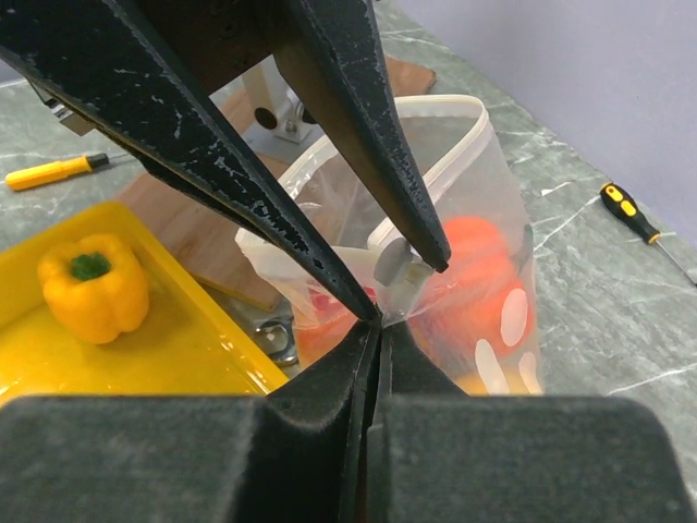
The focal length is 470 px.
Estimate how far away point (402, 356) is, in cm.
10.1
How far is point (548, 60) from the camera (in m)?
0.608
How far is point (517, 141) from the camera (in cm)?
62.2
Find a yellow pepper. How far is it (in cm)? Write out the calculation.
Pixel: (89, 271)
Edges: (74, 243), (118, 334)
Size in the image = √((118 − 74)² + (334 − 243)²) = 101 px
True size ≈ 8.1 cm
Distance = focal length × true size / size in the image = 470 × 8.1 / 101 = 37.7 cm
